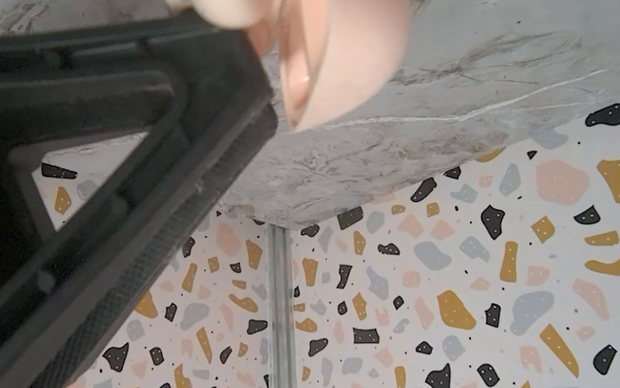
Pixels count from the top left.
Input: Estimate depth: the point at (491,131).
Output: 68.0 centimeters.
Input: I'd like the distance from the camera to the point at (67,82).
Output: 7.9 centimeters.
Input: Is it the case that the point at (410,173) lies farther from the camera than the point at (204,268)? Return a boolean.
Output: False
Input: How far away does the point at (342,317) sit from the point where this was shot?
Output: 88.7 centimeters.
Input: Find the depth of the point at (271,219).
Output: 91.6 centimeters.
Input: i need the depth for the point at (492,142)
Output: 70.9 centimeters.
